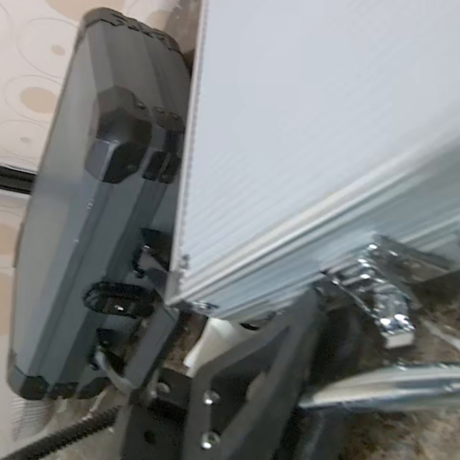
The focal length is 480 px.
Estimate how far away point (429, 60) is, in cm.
13.3
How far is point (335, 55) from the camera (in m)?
0.17
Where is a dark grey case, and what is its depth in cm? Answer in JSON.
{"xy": [75, 201], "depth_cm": 36.5}
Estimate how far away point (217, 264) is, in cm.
20.0
